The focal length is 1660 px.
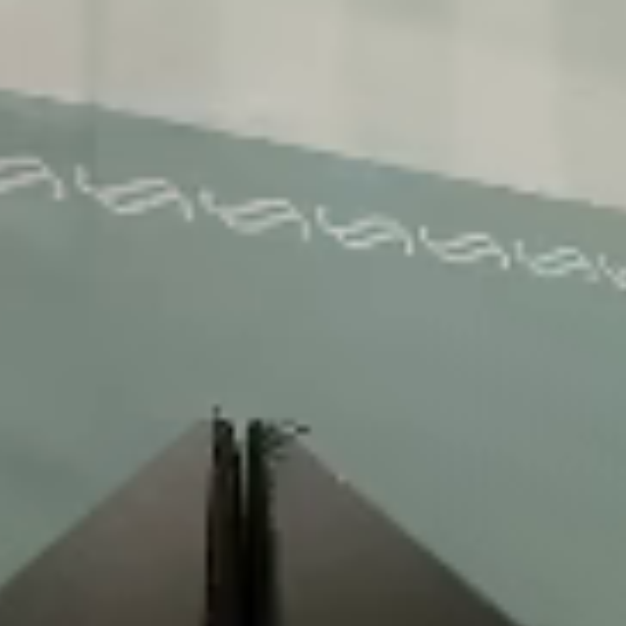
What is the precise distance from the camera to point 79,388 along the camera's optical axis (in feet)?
1.16

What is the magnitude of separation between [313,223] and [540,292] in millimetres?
79

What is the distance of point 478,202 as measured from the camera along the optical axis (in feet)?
1.44

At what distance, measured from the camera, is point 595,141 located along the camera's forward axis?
0.47 metres

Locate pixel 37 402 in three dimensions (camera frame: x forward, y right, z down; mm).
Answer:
(347, -58, 19)

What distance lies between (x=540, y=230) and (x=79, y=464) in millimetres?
160

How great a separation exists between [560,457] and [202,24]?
6.00 inches

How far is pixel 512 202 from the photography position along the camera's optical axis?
0.45 metres

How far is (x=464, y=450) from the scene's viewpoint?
42.3 centimetres

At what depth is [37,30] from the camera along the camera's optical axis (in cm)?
35.8

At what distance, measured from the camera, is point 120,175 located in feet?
1.20

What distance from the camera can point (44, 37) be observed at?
1.178 ft

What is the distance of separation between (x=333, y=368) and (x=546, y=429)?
7.4 centimetres

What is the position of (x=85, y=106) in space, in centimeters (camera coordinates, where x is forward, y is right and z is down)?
(36.4, -5.0, -4.6)

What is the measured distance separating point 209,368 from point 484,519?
9.2 centimetres

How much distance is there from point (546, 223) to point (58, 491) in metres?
0.17

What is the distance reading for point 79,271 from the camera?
0.36m

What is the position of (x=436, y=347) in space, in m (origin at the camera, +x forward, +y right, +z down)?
(0.422, 0.031, 0.009)
